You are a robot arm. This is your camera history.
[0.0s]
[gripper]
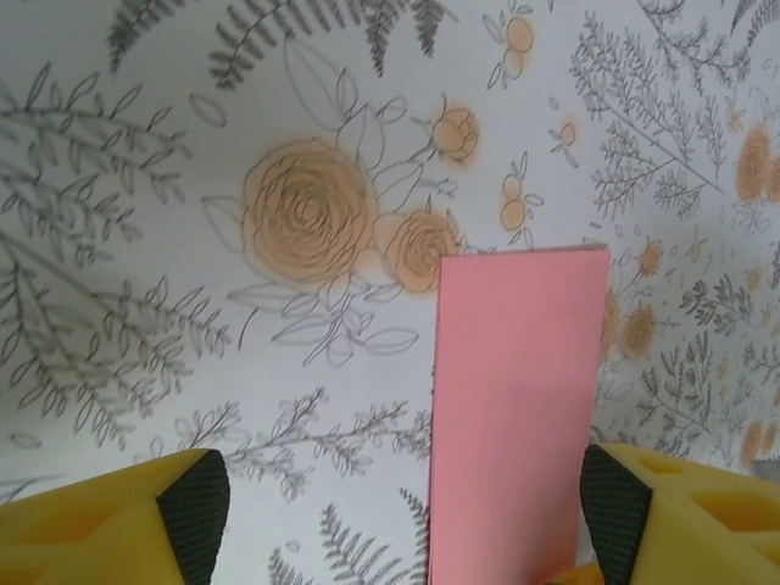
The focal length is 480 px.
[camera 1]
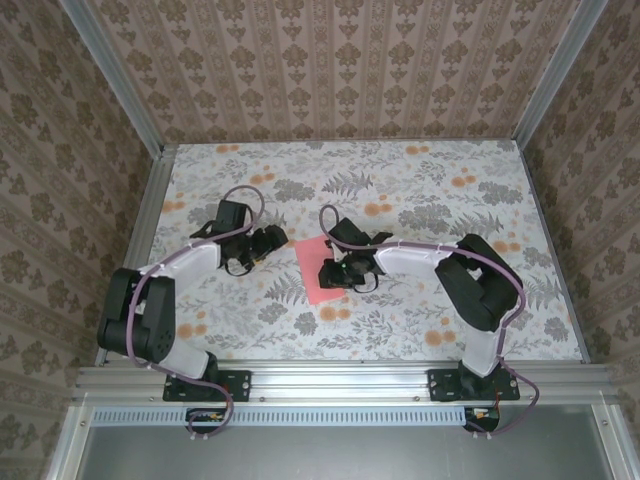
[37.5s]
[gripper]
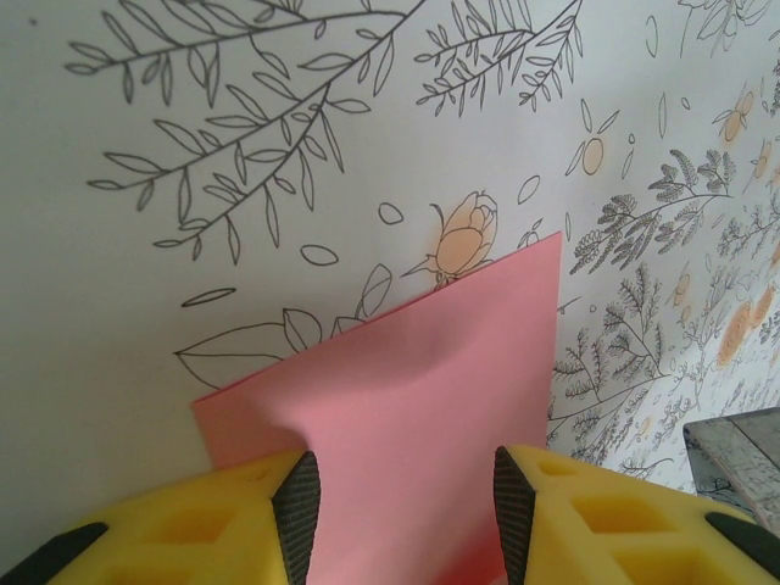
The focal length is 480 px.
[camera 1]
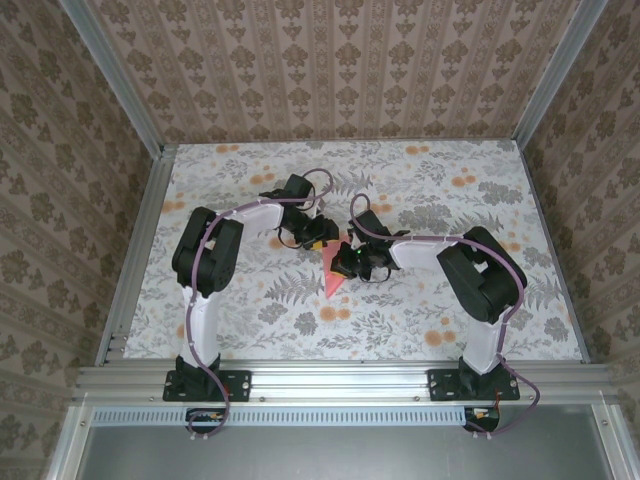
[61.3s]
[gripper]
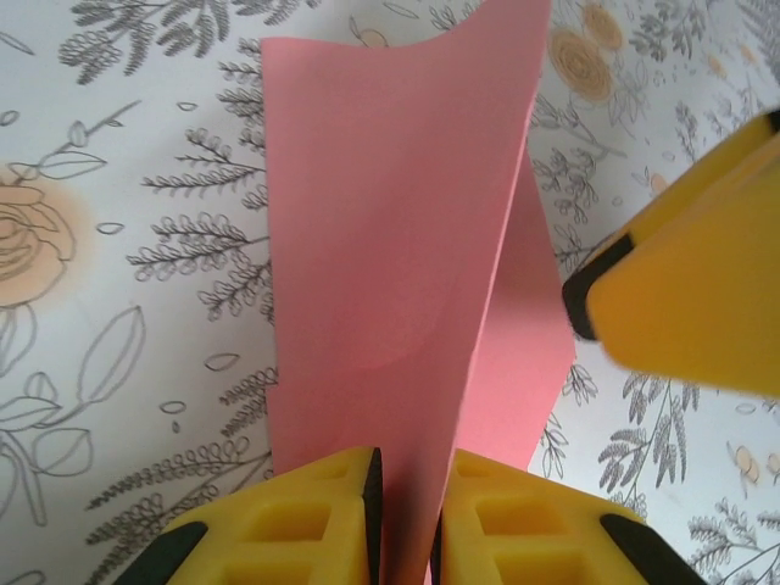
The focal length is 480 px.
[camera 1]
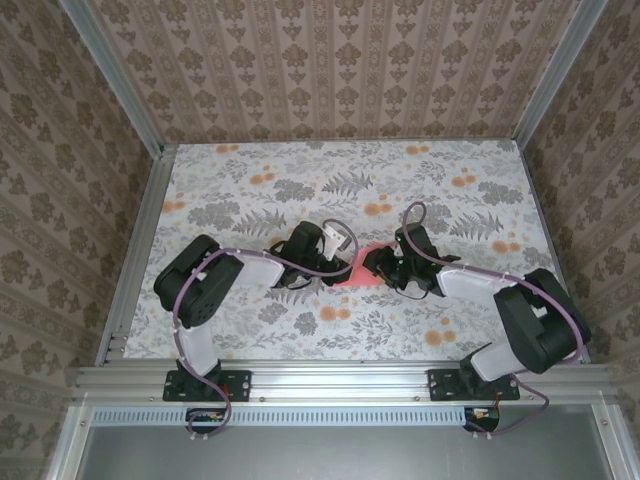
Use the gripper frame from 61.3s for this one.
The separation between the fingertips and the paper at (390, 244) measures 2 inches.
